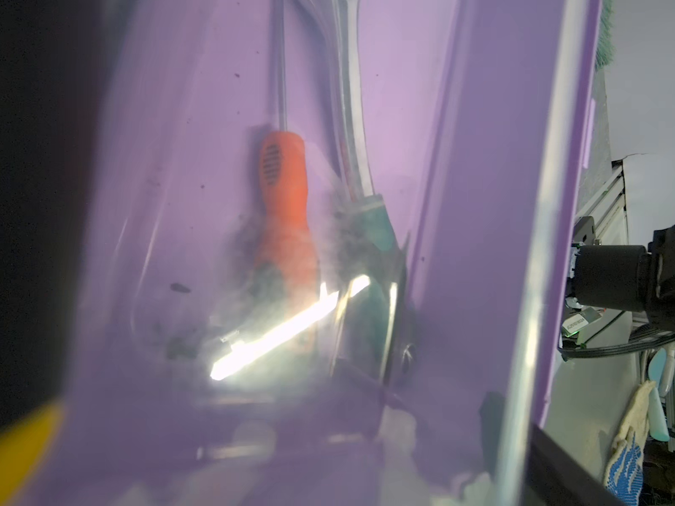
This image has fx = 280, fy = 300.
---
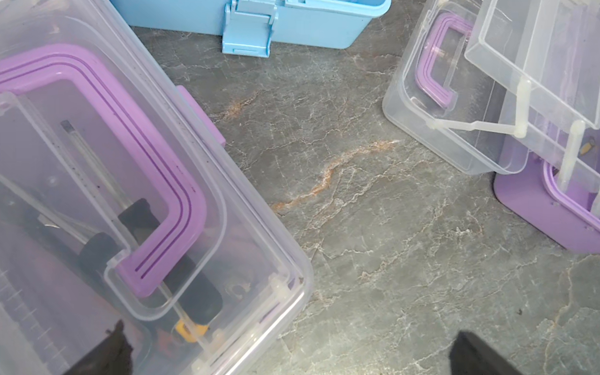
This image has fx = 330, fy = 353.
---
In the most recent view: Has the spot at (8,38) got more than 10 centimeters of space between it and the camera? yes
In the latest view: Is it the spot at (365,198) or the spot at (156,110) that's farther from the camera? the spot at (365,198)
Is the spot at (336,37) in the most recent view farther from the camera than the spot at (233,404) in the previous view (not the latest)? yes
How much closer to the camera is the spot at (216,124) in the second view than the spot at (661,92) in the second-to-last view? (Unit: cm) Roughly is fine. 8 centimeters
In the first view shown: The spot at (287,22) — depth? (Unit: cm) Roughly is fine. 11 centimeters
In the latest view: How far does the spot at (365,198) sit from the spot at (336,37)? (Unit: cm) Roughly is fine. 16 centimeters
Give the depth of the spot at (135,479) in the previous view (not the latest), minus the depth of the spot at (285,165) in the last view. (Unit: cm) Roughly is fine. -22 centimeters
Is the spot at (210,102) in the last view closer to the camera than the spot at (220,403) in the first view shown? no
